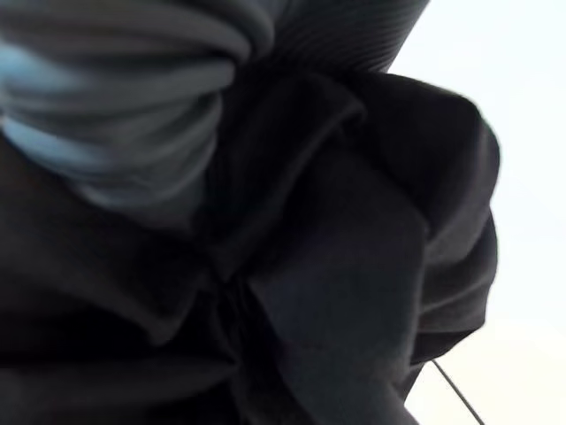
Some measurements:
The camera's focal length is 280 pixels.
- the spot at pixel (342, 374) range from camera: 6.9 cm
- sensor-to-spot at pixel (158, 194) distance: 6.5 cm
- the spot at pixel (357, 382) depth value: 7.0 cm
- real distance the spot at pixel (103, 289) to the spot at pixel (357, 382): 6.5 cm
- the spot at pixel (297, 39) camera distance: 6.7 cm
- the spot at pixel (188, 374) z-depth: 6.9 cm
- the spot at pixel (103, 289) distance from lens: 6.3 cm
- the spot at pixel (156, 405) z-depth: 6.8 cm
